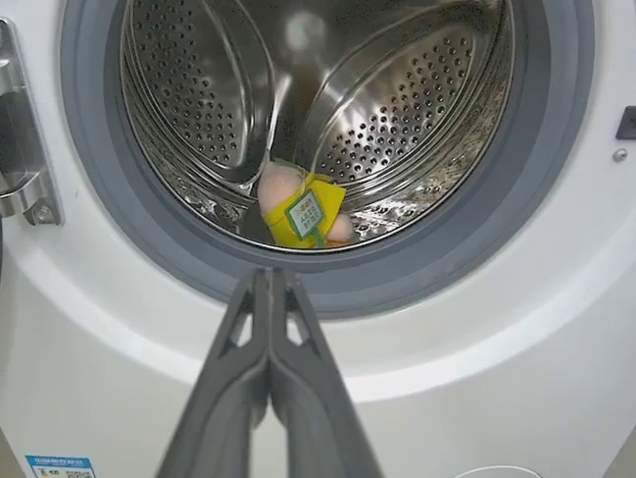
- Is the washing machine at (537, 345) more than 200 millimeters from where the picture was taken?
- Yes.
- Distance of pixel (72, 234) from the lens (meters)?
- It's about 0.357 meters away.
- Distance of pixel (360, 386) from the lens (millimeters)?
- 437 millimeters or so.
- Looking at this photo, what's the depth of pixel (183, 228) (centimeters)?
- I'd say 41.5 centimeters.
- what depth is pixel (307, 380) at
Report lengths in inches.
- It's roughly 3.0 inches from the lens.
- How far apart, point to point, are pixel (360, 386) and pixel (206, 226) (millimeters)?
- About 205 millimeters.
